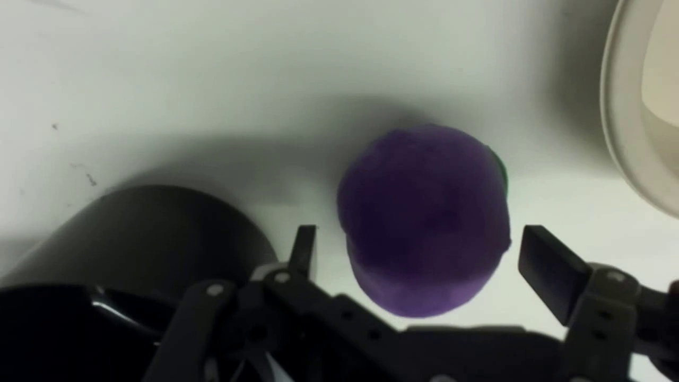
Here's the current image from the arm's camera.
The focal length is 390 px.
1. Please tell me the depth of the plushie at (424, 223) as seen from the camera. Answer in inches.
5.2 in
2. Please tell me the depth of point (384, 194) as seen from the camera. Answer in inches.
5.4 in
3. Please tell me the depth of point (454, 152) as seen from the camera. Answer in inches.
5.5 in
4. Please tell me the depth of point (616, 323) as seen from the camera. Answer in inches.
3.5 in
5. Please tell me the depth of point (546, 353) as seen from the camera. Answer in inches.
3.4 in
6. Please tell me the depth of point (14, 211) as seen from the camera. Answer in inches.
7.6 in
